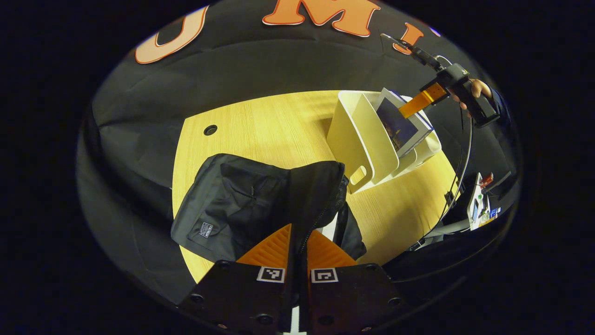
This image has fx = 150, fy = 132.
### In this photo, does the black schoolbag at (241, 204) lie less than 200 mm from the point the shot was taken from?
no

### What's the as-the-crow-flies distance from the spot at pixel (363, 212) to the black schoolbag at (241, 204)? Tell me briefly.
Around 325 mm.

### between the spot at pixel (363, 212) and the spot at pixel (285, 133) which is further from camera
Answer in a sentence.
The spot at pixel (285, 133), it's more distant.

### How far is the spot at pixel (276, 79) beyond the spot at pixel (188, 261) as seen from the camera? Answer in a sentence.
It's 202 mm farther away.

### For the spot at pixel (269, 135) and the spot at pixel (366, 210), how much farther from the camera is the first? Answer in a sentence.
The gap is 104 mm.

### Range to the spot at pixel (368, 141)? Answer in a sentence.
It's roughly 395 mm from the lens.

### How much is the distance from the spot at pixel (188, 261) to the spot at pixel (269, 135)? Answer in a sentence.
My estimate is 537 mm.

